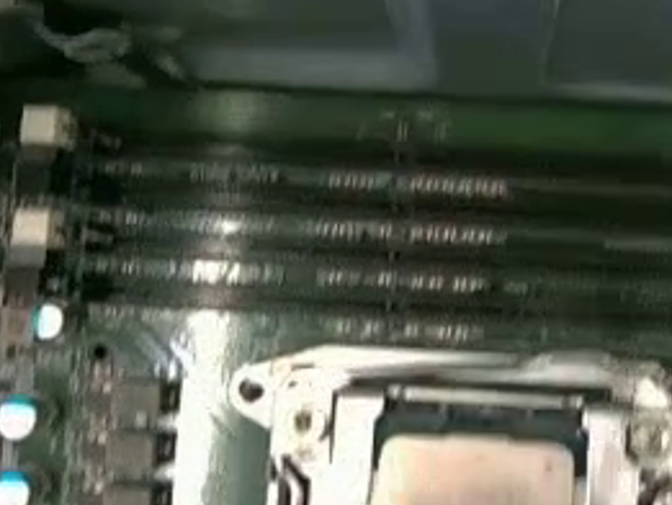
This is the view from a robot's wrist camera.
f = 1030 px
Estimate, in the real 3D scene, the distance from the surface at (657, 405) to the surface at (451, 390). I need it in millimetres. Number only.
41

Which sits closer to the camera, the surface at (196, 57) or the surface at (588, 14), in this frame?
surface at (588, 14)

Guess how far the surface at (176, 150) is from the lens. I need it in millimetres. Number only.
220

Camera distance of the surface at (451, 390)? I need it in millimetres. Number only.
204

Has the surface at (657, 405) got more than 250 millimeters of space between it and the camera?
No

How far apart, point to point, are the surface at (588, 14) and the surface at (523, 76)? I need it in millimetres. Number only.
35

